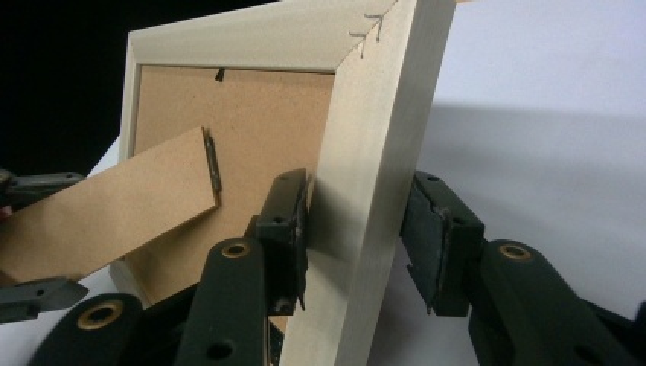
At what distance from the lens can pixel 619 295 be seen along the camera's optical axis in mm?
119

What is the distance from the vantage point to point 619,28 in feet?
0.56

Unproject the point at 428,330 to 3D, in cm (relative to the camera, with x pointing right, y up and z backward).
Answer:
(4.7, -6.5, -14.6)

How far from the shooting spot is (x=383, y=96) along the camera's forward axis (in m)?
0.08

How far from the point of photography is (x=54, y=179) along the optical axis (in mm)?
194

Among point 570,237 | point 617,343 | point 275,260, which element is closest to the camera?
point 617,343

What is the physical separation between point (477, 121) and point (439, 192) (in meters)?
0.12

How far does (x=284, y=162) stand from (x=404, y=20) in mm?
62

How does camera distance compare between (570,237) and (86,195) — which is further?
(86,195)

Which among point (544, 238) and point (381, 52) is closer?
point (381, 52)

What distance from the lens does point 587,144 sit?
0.15 metres

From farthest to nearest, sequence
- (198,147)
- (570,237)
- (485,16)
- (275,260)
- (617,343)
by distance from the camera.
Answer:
1. (485,16)
2. (198,147)
3. (570,237)
4. (275,260)
5. (617,343)

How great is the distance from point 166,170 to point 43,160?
2.085ft

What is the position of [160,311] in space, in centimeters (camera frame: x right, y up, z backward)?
(-3.1, -2.5, -6.3)

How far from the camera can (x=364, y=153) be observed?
0.08 m

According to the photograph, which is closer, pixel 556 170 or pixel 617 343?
pixel 617 343

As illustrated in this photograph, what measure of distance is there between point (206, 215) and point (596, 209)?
17.7 cm

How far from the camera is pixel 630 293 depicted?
11.8 cm

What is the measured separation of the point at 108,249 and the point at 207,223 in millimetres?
52

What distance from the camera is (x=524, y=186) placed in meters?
0.15

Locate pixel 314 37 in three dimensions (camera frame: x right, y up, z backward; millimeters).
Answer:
(-2, 42, -95)

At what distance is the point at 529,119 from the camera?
171 millimetres

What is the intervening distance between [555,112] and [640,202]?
0.06 m
